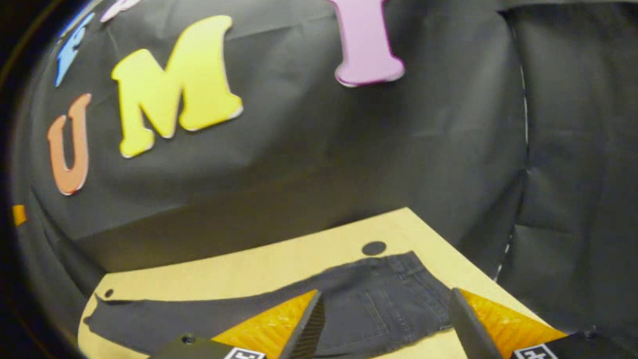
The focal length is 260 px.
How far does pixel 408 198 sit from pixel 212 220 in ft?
1.646

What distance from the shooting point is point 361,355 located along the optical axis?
221mm

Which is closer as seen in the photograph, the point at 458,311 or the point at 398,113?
the point at 458,311

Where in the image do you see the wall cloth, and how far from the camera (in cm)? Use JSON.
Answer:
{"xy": [587, 163], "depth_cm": 38.6}

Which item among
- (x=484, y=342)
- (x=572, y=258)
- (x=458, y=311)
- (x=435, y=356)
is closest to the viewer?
(x=484, y=342)

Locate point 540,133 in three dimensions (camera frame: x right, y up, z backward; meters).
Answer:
(0.616, 0.167, -0.505)

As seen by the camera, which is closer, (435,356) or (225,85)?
(435,356)

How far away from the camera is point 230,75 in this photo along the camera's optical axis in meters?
0.487

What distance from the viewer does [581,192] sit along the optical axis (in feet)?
1.353

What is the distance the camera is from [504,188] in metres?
0.578

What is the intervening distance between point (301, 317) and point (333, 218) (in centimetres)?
51.5

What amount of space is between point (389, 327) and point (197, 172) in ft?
1.631

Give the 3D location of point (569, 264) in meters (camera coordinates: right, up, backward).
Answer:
(0.763, -0.309, -0.454)

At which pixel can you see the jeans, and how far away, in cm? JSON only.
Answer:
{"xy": [383, 304], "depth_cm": 30.1}

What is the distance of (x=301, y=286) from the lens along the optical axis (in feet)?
1.325

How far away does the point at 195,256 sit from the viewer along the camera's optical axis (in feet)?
1.971

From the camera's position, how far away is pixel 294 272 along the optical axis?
47.4 cm

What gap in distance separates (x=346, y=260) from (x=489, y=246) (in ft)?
1.734

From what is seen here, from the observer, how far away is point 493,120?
21.61 inches
